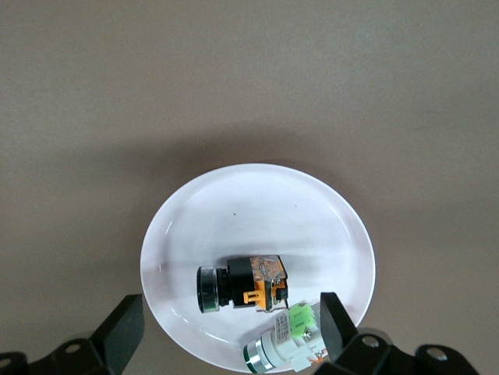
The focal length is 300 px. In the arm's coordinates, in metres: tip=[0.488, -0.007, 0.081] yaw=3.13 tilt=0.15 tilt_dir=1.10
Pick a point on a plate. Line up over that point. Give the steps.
Plate: pixel (257, 206)
Where the gripper would land: (243, 234)
Offset right in the picture ~ 0.012 m
Offset up in the picture ~ 0.025 m
Picture right, in the arm's axes = (cos(yaw), sin(yaw)) = (cos(3.13), sin(3.13)) = (-1.000, 0.012)
Picture up, in the arm's axes = (-sin(yaw), cos(yaw)) = (-0.012, -1.000)
Move = offset right * picture right + offset up * picture up = 0.012 * (-1.000, 0.012) + 0.025 * (-0.012, -1.000) = (-0.012, -0.025) m
Goal = tip + move = (0.488, -0.007) + (-0.012, -0.025) = (0.476, -0.032) m
Length of the move = sqrt((-0.012)**2 + (-0.025)**2) = 0.028 m
Lined up before the move (within 0.02 m)? 0.028 >= 0.02, so no
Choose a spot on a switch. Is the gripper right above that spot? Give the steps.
Switch: pixel (242, 283)
Where the gripper would land: (243, 234)
Offset right in the picture ~ 0.001 m
Offset up in the picture ~ -0.024 m
Picture right, in the arm's axes = (cos(yaw), sin(yaw)) = (cos(3.13), sin(3.13)) = (-1.000, 0.012)
Picture up, in the arm's axes = (-sin(yaw), cos(yaw)) = (-0.012, -1.000)
Move = offset right * picture right + offset up * picture up = 0.001 * (-1.000, 0.012) + (-0.024) * (-0.012, -1.000) = (-0.001, 0.024) m
Goal = tip + move = (0.488, -0.007) + (-0.001, 0.024) = (0.487, 0.017) m
Length of the move = sqrt((-0.001)**2 + 0.024**2) = 0.024 m
Lined up (within 0.02 m)? 0.024 >= 0.02, so no
